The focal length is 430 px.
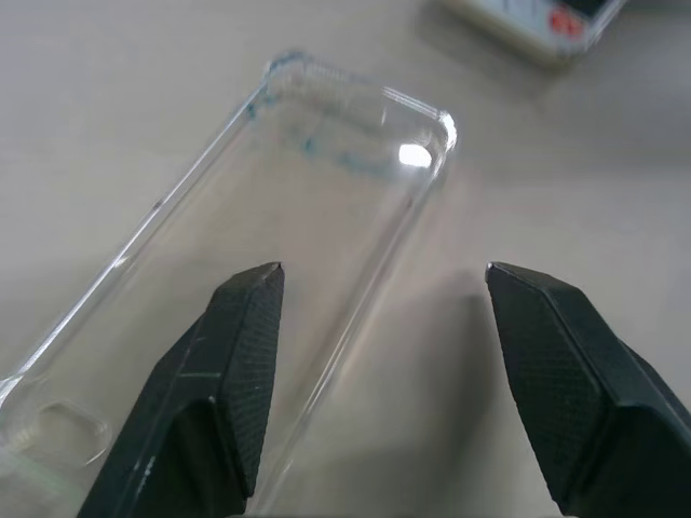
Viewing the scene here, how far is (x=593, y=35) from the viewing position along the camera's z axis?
128 mm

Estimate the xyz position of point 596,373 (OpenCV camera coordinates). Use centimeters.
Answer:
(3.6, 1.6, 6.1)

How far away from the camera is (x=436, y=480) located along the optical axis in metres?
0.088

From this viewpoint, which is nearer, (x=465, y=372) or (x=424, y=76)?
(x=465, y=372)

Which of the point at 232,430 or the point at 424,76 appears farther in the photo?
the point at 424,76

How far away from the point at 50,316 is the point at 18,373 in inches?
0.51

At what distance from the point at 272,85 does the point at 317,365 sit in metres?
0.084

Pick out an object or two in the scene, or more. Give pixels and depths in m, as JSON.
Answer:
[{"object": "case", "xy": [269, 237], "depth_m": 0.111}]

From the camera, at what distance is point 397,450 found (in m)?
0.091

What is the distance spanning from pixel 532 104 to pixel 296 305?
0.313 feet

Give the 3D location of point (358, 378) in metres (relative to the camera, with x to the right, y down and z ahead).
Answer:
(0.003, 0.027, 0.098)

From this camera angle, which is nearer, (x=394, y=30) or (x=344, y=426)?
(x=344, y=426)

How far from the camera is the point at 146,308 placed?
0.099 metres

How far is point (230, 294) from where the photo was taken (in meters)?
0.079

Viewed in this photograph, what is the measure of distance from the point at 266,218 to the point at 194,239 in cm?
1.9

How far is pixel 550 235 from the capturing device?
0.114m

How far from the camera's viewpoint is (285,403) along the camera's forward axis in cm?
9.4

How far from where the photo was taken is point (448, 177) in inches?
4.75
